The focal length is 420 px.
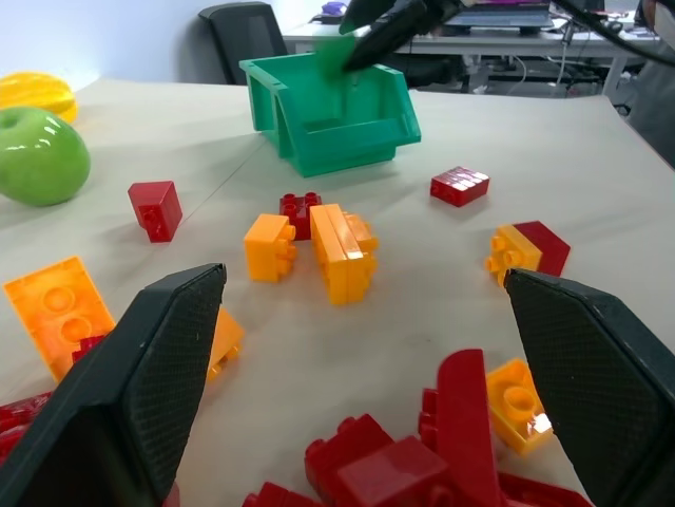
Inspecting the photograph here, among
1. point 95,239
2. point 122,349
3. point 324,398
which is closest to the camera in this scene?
point 122,349

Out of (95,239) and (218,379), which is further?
(95,239)

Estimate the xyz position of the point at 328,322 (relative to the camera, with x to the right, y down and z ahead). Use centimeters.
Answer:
(-0.5, 4.0, 24.7)

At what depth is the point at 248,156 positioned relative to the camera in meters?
0.462

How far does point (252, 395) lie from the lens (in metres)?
0.204

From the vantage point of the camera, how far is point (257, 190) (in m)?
0.393

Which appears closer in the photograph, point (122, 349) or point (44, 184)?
point (122, 349)

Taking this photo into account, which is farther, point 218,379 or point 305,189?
point 305,189

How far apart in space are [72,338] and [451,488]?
0.180m

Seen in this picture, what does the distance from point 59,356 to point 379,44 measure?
0.296m

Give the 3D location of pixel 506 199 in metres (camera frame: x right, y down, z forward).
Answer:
(0.149, -0.049, 0.365)

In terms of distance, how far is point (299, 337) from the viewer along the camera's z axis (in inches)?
9.36

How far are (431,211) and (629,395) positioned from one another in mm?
298

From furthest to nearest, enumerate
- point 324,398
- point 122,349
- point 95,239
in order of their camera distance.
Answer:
1. point 95,239
2. point 324,398
3. point 122,349

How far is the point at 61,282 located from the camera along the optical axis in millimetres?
199

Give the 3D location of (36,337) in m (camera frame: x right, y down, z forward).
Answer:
(-0.140, 0.038, 0.191)

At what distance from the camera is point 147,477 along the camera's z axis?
62 mm

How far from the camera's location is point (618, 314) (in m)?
0.071

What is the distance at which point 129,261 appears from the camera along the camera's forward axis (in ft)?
0.984

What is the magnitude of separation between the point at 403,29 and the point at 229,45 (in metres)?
0.889

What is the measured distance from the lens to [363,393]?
0.672 ft

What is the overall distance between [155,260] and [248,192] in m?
0.118

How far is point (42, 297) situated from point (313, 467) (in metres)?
0.149
